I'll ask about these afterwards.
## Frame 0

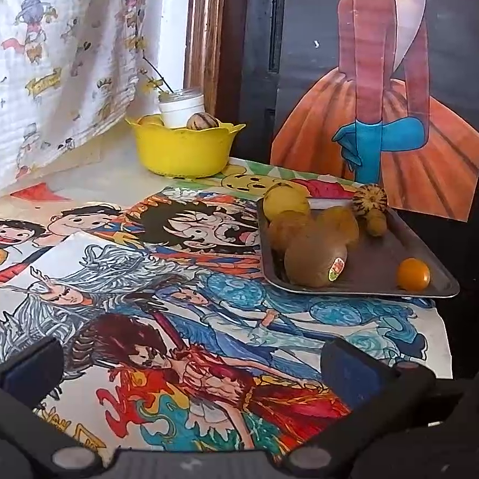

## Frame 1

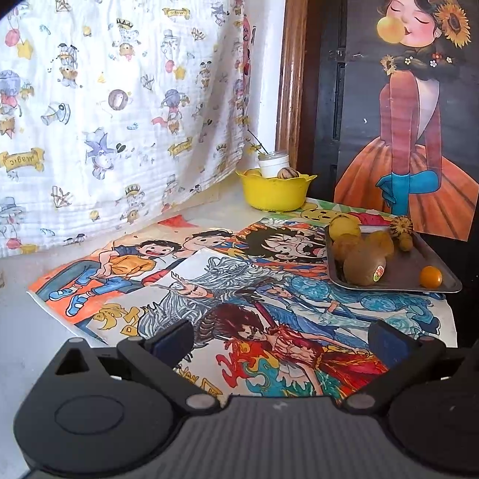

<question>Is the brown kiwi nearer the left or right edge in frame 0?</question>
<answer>right</answer>
